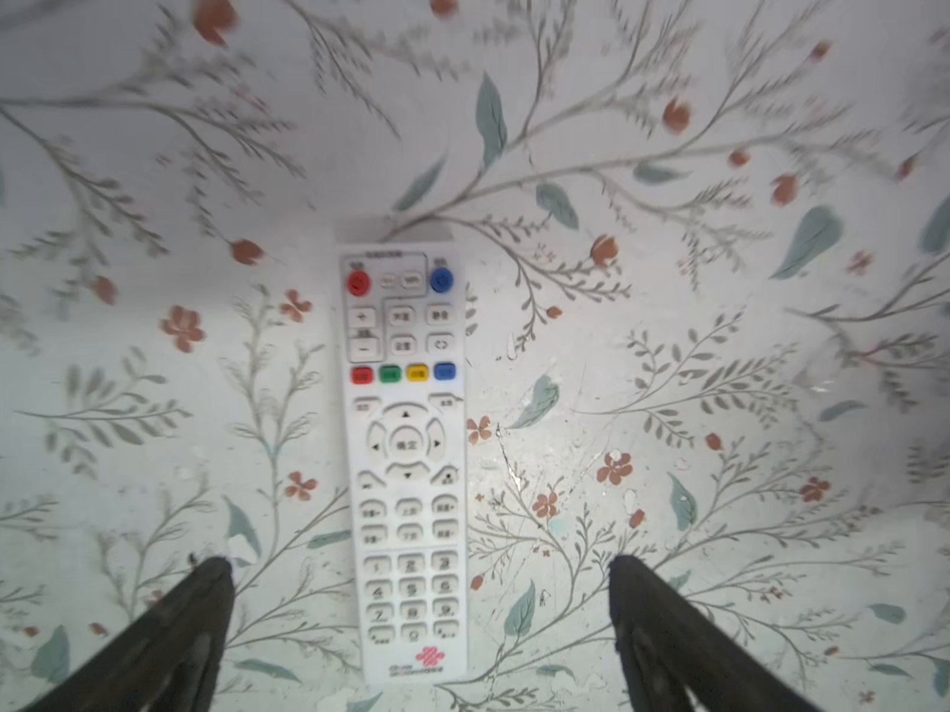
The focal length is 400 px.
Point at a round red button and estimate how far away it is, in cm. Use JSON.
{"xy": [358, 283], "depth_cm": 14.5}
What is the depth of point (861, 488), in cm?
19.8
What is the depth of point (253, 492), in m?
0.179
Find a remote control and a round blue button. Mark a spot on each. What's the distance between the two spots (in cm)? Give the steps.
Remote control: pixel (402, 283), depth ≈ 14.8 cm
Round blue button: pixel (442, 280), depth ≈ 14.7 cm
Difference in the image plane ≈ 1.5 cm
Depth difference = 14.8 - 14.7 = 0.1 cm
Total distance = √(difference in the image plane² + depth difference²) = √(1.5² + 0.1²) = 1.5 cm
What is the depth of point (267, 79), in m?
0.144
